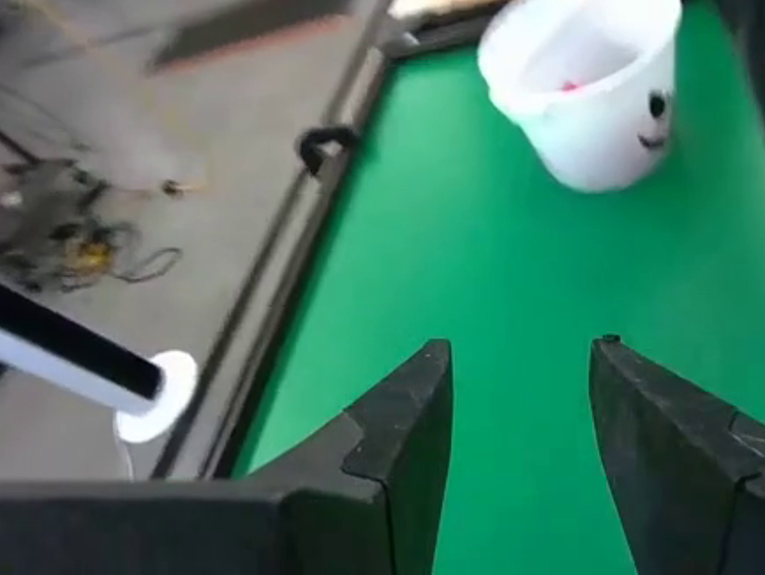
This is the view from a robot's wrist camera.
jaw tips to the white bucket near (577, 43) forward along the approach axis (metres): 0.414
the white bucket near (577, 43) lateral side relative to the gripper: right
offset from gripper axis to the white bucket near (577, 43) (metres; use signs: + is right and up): 0.078, 0.066
